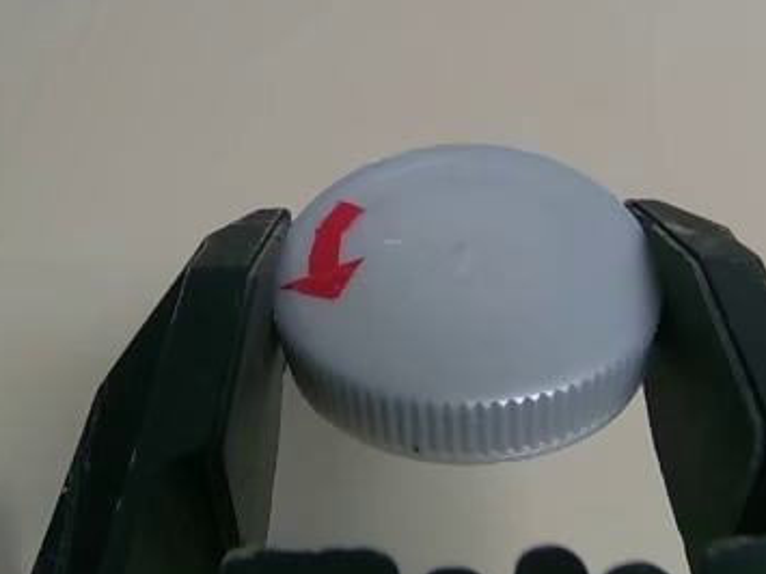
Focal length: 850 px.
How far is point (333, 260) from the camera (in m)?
0.110
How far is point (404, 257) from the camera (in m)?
0.109
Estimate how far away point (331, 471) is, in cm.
22.2
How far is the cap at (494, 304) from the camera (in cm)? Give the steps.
True span ≈ 4.8 cm
Edge pixels: (277, 304), (657, 304)
Apparent span = 657 - 277 = 380 px
Distance from the camera = focal length · true span / apparent span = 850 · 4.8 / 380 = 10.7 cm
